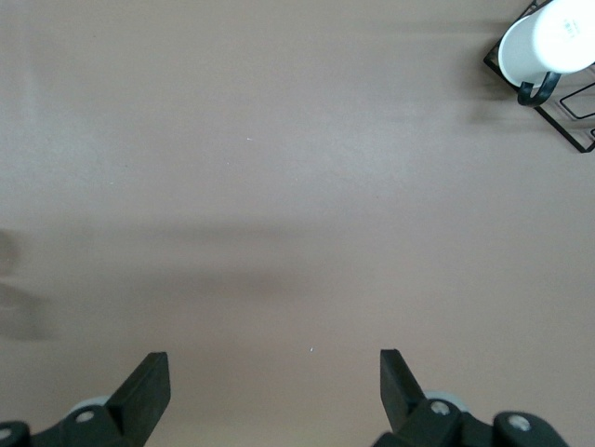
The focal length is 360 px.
<question>What's the depth of point x=152, y=203 in this frame? No need to be exact.</question>
<answer>60 cm</answer>
<question>At what distance from the camera does point x=173, y=84 appear? No need to be exact.</question>
<answer>57 cm</answer>
<question>Report the point-to-point distance between point x=152, y=203 and point x=263, y=247. No need to be exact.</question>
<answer>20 cm</answer>
<question>Guess how far point x=405, y=25 is from the lens. No need to be exact.</question>
<answer>55 cm</answer>
<question>which is deeper point x=263, y=247 or point x=413, y=381</question>
<answer>point x=263, y=247</answer>
<question>Please report the distance between the lens and point x=277, y=99. No need to be exact.</question>
<answer>57 cm</answer>
<question>what depth is point x=231, y=426 at
No need to be exact.</question>
<answer>65 cm</answer>
